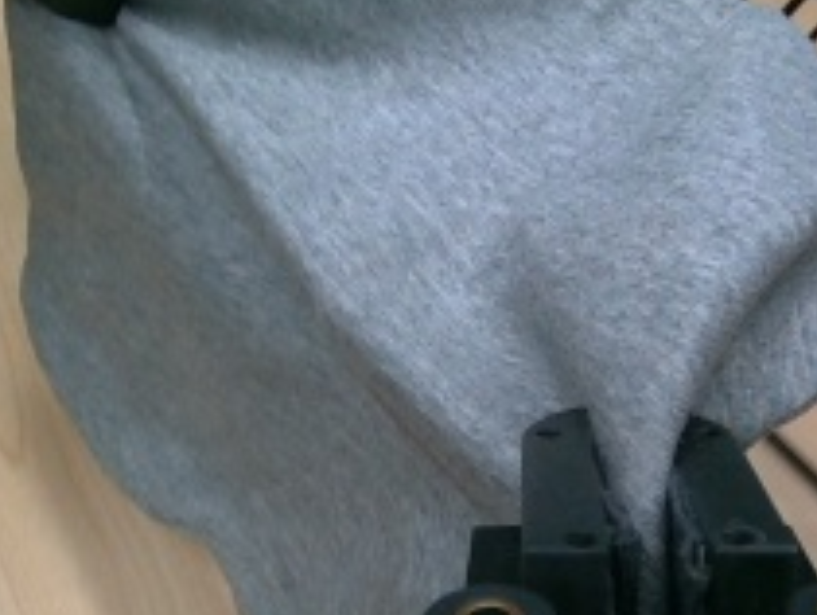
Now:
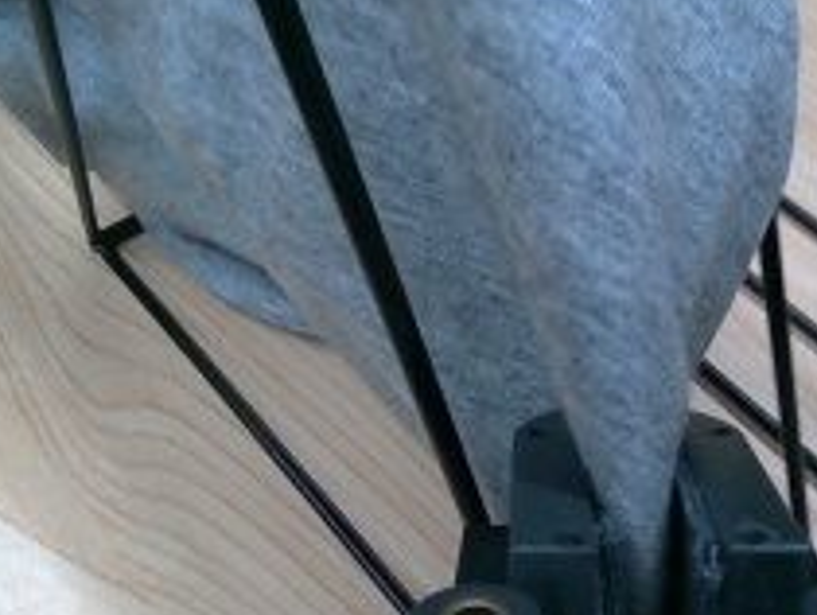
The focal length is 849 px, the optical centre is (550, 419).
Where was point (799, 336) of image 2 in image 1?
out of view
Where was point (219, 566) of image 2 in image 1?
hidden
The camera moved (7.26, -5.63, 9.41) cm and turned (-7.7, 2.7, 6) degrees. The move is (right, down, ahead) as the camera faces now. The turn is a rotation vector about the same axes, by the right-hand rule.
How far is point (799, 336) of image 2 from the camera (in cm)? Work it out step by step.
Match in image 1: out of view, so can't triangulate
Estimated depth ≈ 22.7 cm
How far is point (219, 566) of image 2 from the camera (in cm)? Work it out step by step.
Match in image 1: hidden, so can't triangulate
Estimated depth ≈ 18.3 cm
